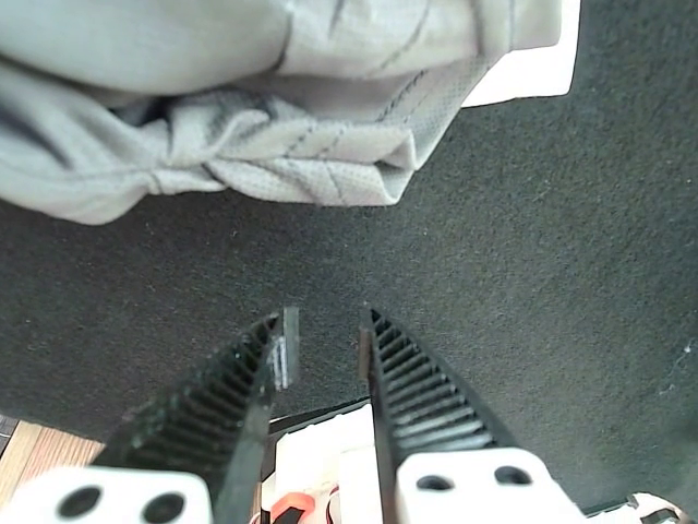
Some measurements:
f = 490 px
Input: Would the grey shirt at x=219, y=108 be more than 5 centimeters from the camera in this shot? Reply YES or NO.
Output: YES.
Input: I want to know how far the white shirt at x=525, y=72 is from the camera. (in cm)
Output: From the viewpoint of this photo, the white shirt at x=525, y=72 is 16.0 centimeters away.
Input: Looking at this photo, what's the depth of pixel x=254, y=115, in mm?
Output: The depth of pixel x=254, y=115 is 95 millimeters.
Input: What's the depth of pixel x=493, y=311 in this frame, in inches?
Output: Pixel x=493, y=311 sits 9.0 inches from the camera.
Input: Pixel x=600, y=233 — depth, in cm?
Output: From where the picture was taken, pixel x=600, y=233 is about 20.6 centimeters away.
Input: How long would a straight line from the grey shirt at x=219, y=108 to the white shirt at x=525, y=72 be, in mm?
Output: Taking depth into account, the grey shirt at x=219, y=108 and the white shirt at x=525, y=72 are 109 millimeters apart.
